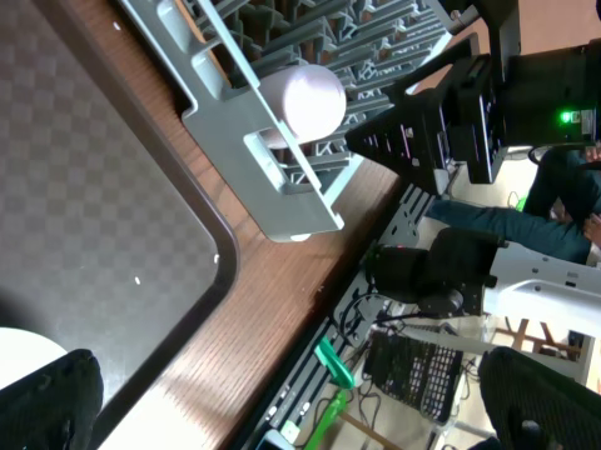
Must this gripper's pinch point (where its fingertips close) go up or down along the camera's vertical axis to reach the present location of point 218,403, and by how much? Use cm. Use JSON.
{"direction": "down", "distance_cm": 13.7}

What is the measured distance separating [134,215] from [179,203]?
0.042m

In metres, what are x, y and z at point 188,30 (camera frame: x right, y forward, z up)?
(-0.081, 0.289, 0.140)

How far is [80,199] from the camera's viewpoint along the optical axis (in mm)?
296

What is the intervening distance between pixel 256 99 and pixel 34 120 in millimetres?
154

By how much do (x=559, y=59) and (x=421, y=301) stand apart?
293mm

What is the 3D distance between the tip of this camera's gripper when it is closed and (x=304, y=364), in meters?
0.366

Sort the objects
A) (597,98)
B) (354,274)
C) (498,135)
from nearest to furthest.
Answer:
(597,98) → (498,135) → (354,274)

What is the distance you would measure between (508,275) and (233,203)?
0.909 feet

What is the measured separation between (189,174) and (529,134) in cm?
25.3

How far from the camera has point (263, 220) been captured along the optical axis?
40.6 cm

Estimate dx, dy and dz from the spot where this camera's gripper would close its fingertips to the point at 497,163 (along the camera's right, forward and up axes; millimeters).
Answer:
(128, 165, 73)

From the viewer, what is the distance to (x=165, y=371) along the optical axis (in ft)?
1.139

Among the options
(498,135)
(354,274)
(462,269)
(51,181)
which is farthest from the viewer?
(354,274)

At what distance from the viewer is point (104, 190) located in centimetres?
30.7

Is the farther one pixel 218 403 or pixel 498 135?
pixel 218 403

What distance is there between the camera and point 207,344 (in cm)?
37.7

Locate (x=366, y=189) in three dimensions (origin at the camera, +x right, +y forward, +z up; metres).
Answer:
(0.087, 0.549, 0.048)

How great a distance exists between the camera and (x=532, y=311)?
15.69 inches

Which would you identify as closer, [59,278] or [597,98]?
[597,98]

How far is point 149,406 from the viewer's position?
337mm

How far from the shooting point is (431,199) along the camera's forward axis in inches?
25.19

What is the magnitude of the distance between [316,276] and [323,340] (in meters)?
0.073

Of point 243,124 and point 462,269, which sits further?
point 462,269

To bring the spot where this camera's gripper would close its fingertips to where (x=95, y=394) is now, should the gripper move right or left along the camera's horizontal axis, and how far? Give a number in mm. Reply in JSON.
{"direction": "left", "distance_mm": 45}

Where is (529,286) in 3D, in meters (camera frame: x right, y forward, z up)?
(0.217, 0.390, -0.059)

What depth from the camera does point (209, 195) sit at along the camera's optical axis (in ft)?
1.237
